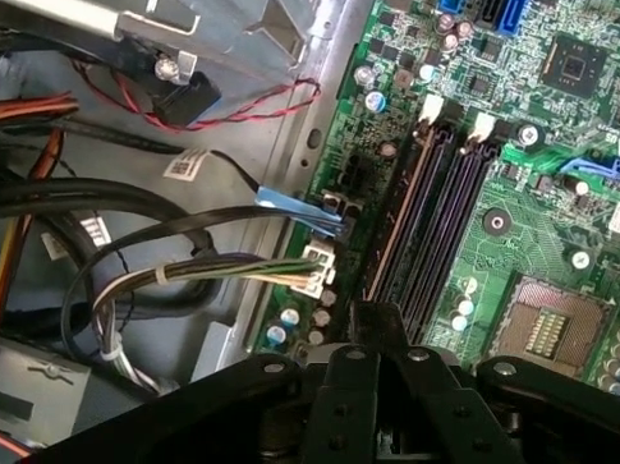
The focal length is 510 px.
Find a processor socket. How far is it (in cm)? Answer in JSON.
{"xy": [550, 330], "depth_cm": 21.9}
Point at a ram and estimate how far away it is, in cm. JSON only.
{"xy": [410, 215], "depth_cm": 20.9}
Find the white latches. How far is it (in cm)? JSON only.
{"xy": [431, 110], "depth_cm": 19.2}
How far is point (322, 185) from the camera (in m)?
0.215
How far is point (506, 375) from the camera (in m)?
0.106
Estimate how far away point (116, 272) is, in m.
0.225
